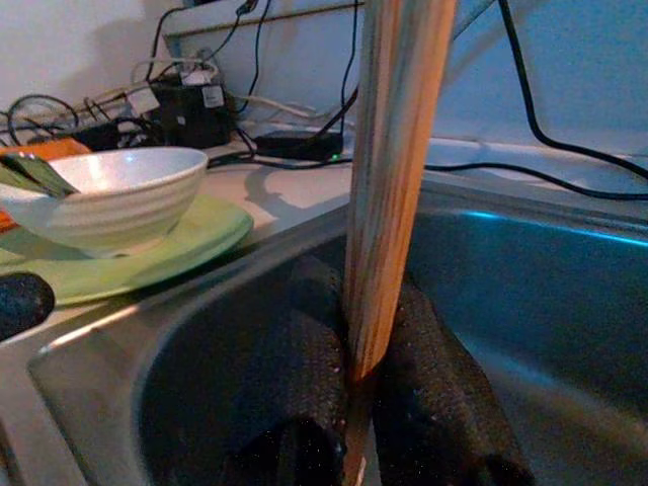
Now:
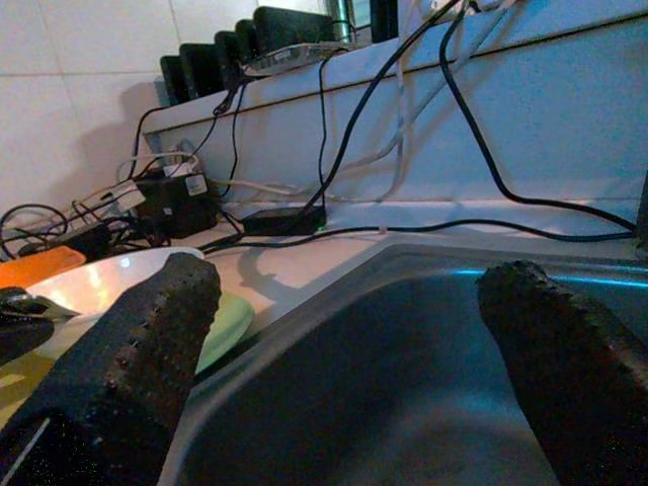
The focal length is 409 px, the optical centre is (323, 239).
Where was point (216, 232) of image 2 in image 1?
[228, 148]
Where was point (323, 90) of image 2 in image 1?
[357, 3]
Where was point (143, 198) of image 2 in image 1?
[157, 104]
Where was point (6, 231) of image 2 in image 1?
[16, 119]
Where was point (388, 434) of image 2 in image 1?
hidden
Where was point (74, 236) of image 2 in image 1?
[82, 131]
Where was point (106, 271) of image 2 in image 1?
[110, 164]
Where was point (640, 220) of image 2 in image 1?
out of view
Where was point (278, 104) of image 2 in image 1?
[308, 15]
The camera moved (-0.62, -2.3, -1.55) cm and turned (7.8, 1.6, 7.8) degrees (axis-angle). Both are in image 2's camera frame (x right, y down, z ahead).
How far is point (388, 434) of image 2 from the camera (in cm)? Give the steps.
In image 1: hidden, so can't triangulate
Depth by eye ≈ 41.2 cm
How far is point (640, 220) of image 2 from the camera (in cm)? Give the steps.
In image 1: out of view, so can't triangulate
Depth by eye ≈ 33.9 cm
